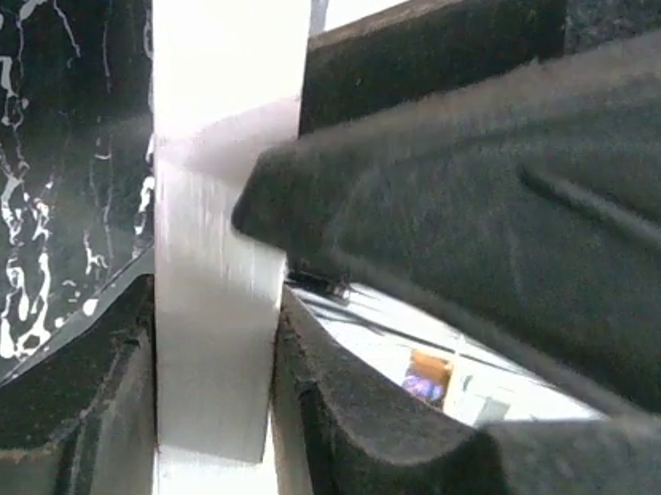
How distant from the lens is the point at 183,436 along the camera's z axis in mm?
120

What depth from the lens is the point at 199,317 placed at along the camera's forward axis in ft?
0.363

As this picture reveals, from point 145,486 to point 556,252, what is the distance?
0.081 m

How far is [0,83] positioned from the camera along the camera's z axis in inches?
10.53

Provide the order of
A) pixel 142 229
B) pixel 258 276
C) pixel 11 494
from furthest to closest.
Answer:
pixel 142 229 > pixel 258 276 > pixel 11 494

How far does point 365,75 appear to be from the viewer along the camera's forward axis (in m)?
0.115

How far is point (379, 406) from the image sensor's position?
0.081 m

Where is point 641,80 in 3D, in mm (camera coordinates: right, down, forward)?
(33, -18, 79)

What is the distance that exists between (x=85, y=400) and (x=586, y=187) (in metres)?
0.063

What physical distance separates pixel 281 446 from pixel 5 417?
6.3 centimetres

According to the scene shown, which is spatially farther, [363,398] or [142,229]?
[142,229]

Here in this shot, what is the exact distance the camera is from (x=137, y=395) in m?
0.103

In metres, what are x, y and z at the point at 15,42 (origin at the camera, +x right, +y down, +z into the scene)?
(-0.132, -0.086, 0.268)

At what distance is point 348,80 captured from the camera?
115mm

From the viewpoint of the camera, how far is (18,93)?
11.05 inches

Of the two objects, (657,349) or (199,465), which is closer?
(657,349)

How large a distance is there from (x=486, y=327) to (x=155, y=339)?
2.06 inches

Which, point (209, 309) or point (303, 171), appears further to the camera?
point (209, 309)

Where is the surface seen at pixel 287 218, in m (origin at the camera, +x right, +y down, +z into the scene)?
(-0.005, -0.004, 0.084)

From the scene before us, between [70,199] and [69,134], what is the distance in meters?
0.039

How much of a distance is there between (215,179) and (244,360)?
3.4 cm

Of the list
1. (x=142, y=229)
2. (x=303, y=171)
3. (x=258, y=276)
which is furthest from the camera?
(x=142, y=229)

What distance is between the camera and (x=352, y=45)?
0.370ft
